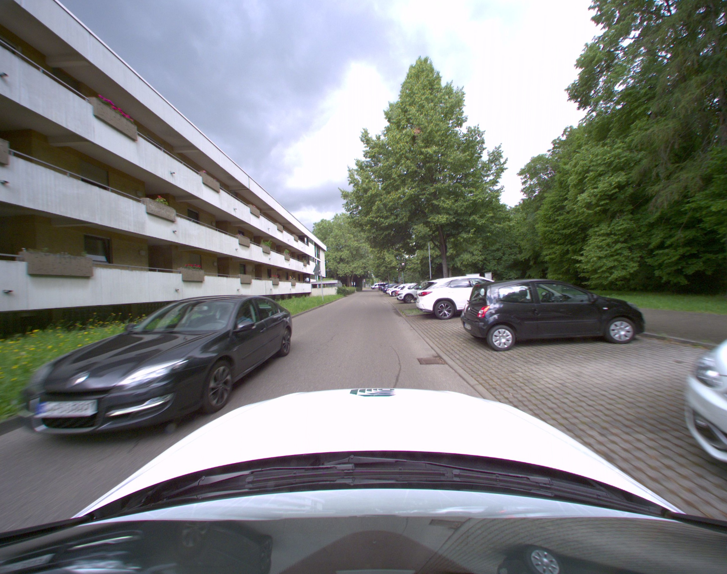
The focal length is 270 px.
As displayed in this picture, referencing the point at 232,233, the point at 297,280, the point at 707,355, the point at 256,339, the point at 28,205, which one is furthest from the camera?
the point at 297,280

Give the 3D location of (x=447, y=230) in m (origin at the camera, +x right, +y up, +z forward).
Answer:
(3.79, 2.61, 13.07)

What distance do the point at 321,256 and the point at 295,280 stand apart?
48.4 ft

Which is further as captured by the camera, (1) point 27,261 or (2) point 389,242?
(2) point 389,242

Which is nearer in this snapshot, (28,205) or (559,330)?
(559,330)

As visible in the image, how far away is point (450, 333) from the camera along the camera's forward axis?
26.4ft

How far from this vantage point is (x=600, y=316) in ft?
18.3

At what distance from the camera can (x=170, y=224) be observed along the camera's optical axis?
12609 mm

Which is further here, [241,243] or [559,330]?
[241,243]

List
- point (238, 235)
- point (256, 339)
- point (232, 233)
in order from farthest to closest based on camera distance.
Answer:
1. point (232, 233)
2. point (238, 235)
3. point (256, 339)

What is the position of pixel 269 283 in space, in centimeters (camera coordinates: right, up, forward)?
(-881, 16, 2422)

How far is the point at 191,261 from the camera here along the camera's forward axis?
53.2ft

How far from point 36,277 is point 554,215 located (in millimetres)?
32034

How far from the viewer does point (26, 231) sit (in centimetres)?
873

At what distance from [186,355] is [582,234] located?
28393 millimetres

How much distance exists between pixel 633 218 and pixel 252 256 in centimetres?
2490

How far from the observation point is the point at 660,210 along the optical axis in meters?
12.5

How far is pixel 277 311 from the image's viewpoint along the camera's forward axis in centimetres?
599

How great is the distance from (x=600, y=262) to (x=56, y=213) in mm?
24025

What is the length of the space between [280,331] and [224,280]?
13217mm

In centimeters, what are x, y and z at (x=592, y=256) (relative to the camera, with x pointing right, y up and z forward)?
(1324, 170, 1611)

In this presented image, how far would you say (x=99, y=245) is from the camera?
11.1 m

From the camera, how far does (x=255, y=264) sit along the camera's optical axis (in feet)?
86.3
